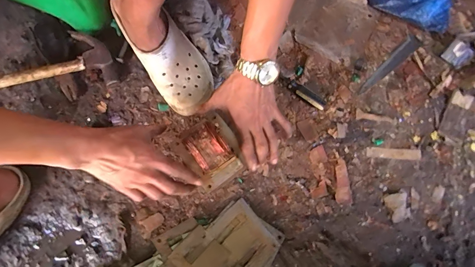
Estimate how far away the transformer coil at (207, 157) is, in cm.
48.0
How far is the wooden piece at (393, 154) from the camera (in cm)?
59.0
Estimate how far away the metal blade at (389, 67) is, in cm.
62.5
